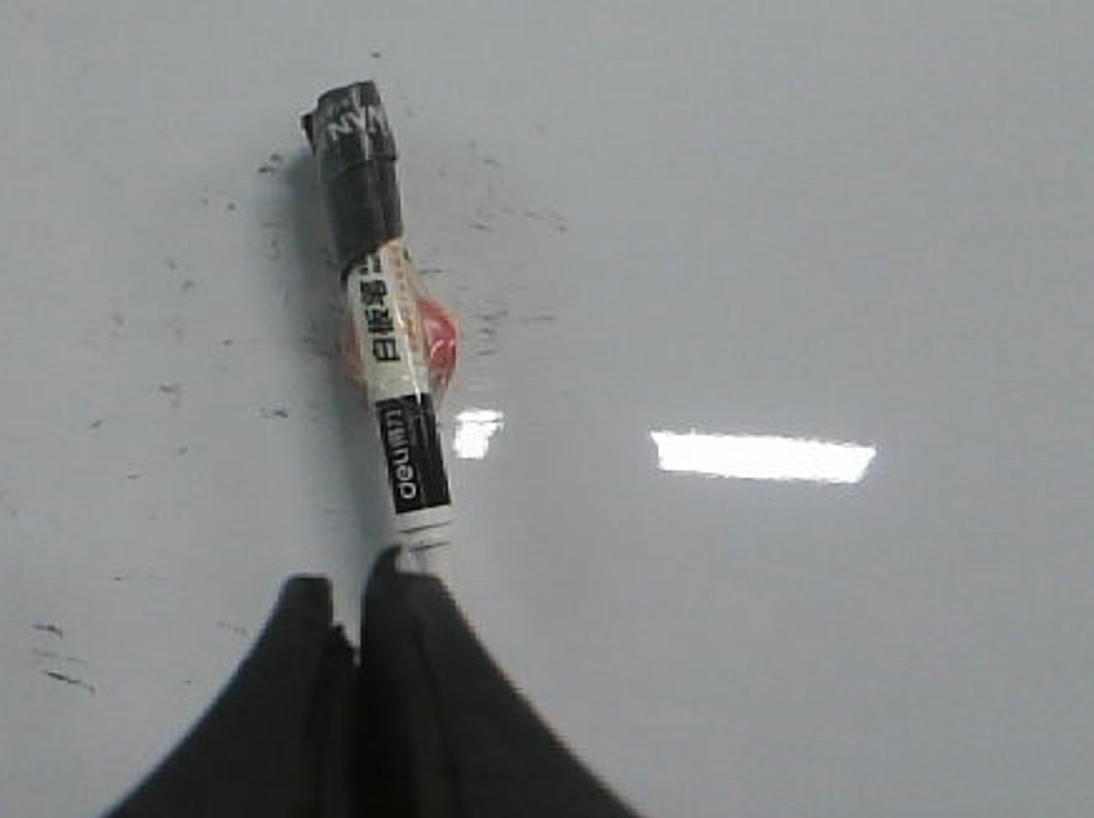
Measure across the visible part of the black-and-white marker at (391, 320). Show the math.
Real size ≈ 11.6 cm
Edge pixels: (339, 92), (444, 550)
Size in pixels = sqrt((444 - 339)^2 + (550 - 92)^2) = 470 px
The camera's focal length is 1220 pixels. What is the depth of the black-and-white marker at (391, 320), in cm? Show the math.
Depth = focal length * real size / size in pixels = 1220 * 11.6 / 470 = 30.1 cm
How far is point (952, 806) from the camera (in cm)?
31.8
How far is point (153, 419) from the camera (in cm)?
32.2
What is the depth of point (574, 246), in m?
0.329
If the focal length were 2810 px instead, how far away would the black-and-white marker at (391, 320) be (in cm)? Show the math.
Depth = focal length * real size / size in pixels = 2810 * 11.6 / 470 = 69.4 cm
